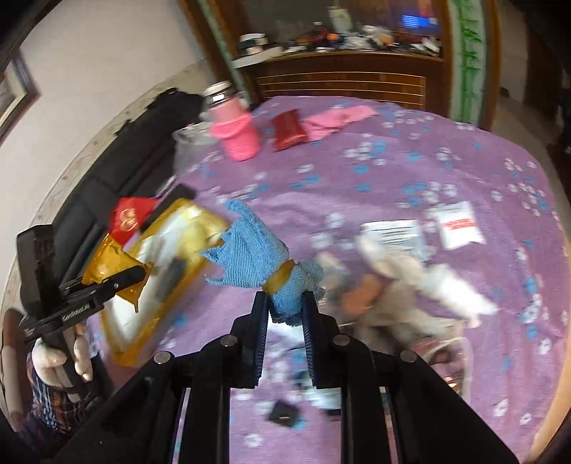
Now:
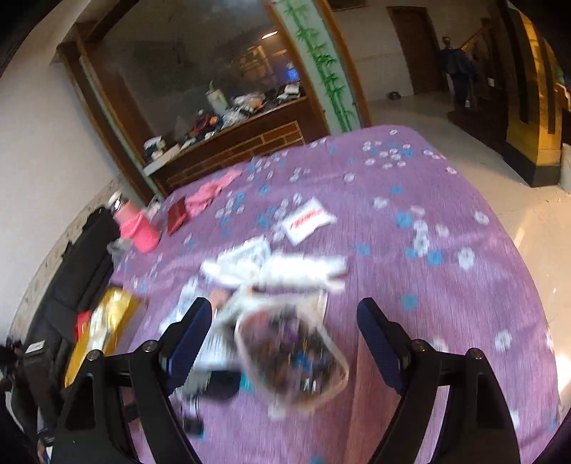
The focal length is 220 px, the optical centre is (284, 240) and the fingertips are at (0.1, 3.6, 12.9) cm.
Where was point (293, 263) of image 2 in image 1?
[462, 291]
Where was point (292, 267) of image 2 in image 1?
[460, 294]
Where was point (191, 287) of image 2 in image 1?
[319, 246]
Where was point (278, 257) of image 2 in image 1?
[449, 276]
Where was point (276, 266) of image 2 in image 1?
[447, 285]
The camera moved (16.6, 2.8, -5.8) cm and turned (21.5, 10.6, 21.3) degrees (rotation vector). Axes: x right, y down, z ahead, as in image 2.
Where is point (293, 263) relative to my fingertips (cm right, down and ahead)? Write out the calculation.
Same point in image 1: (462, 291)
Lens distortion: too large to triangulate
Depth by eye ≈ 24.5 cm
Right of the camera = (x − centre x) × depth ÷ focal length = (293 − 284) × 24.5 ÷ 220 = 1.0 cm
Down from the camera = (y − centre y) × depth ÷ focal length = (263 − 240) × 24.5 ÷ 220 = 2.6 cm
From the fingertips = (right, down, depth) − fingertips = (1.0, 2.6, 24.5) − (0.1, 3.6, 12.9) = (0.9, -1.0, 11.6) cm
Is that point where the fingertips would close? no
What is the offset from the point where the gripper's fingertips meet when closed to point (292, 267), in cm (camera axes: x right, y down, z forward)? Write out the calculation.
Same point in image 1: (460, 294)
Lens distortion: too large to triangulate
Depth by eye ≈ 24.5 cm
Right of the camera = (x − centre x) × depth ÷ focal length = (292 − 284) × 24.5 ÷ 220 = 0.9 cm
Down from the camera = (y − centre y) × depth ÷ focal length = (267 − 240) × 24.5 ÷ 220 = 3.0 cm
From the fingertips = (right, down, depth) − fingertips = (0.9, 3.0, 24.5) − (0.1, 3.6, 12.9) = (0.8, -0.6, 11.6) cm
Is that point where the fingertips would close? no
